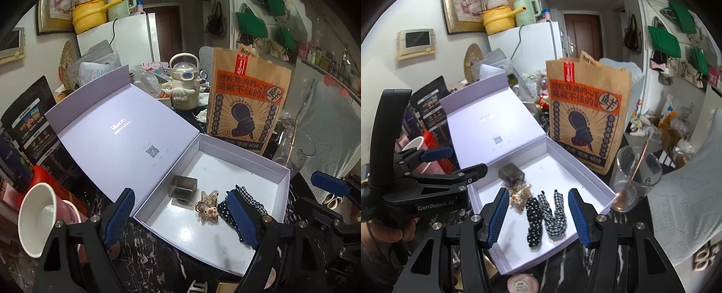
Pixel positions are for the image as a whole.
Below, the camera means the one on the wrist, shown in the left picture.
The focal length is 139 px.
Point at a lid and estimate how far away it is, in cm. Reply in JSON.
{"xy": [117, 135], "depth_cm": 23.8}
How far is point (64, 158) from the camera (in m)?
0.222
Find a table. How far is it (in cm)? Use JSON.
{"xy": [147, 259], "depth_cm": 18.5}
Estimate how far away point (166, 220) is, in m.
0.235
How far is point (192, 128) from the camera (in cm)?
30.1
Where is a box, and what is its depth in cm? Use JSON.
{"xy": [284, 180], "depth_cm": 22.7}
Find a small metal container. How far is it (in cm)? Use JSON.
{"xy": [184, 189], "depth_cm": 23.3}
